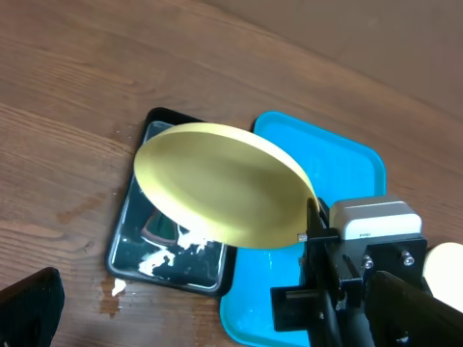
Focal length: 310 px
Q1. Is the black tray at x=147, y=232 at a distance of less than 80 centimeters from the tips of the gripper fingers?
A1. yes

